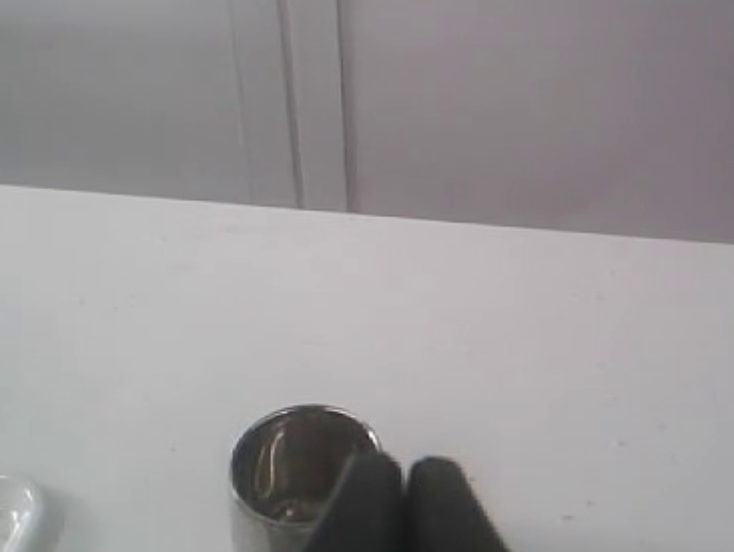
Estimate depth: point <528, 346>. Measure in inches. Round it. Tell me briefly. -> From the viewpoint of this photo, point <528, 346> is 24 inches away.
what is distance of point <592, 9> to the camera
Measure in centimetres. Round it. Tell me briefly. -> The estimated depth of point <592, 9> from the camera is 103 centimetres.
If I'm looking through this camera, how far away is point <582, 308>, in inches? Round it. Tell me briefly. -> The distance from the camera to point <582, 308> is 25 inches.
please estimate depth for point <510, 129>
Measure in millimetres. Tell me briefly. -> The camera sees point <510, 129> at a depth of 1145 millimetres.
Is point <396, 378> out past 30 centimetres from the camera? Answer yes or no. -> yes
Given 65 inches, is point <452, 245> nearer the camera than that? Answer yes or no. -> yes
